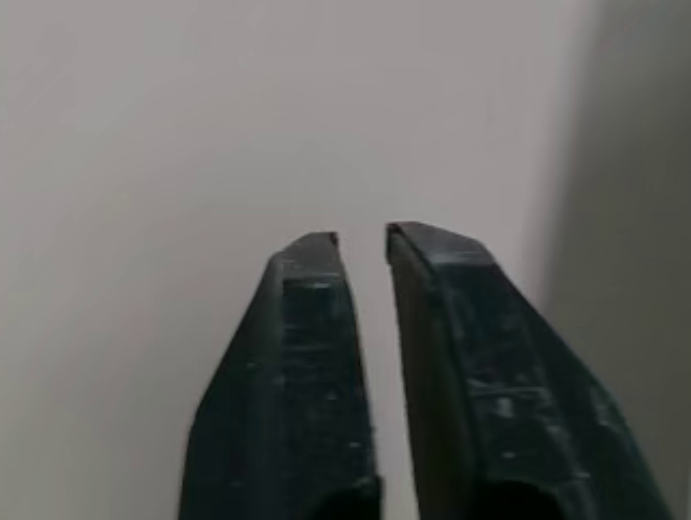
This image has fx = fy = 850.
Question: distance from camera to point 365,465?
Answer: The depth is 65 mm.

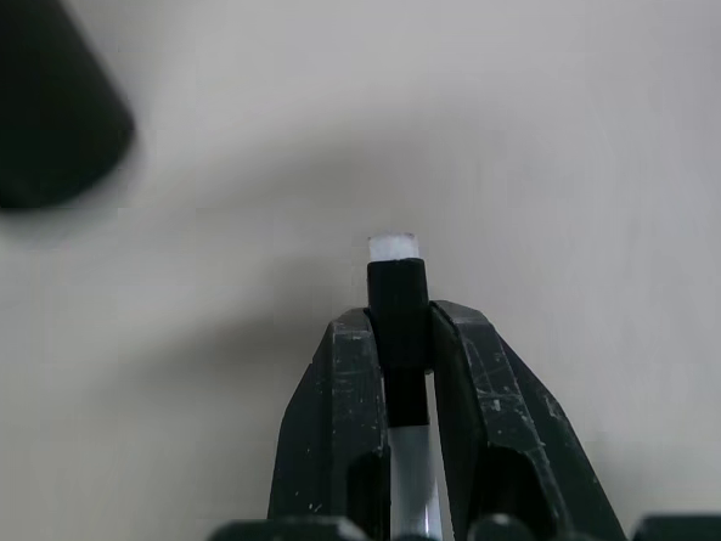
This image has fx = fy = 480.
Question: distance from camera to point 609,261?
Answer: The depth is 141 mm.

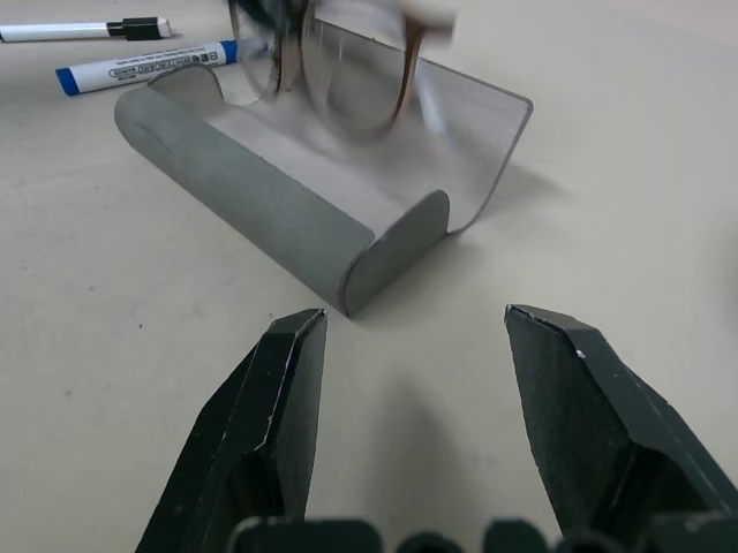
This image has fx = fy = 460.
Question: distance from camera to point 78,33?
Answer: The depth is 304 mm.

